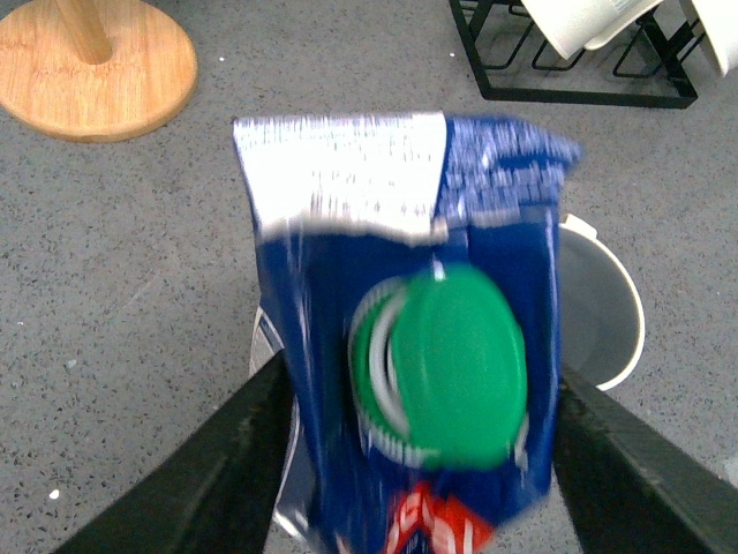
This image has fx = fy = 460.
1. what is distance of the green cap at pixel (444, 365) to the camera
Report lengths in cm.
7.1 cm
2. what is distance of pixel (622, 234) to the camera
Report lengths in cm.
36.0 cm
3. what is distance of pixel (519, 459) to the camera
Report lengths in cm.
8.3 cm
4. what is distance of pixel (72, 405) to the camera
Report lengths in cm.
23.1 cm
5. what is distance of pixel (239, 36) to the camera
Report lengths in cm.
36.5 cm
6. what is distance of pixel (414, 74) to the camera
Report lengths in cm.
38.9 cm
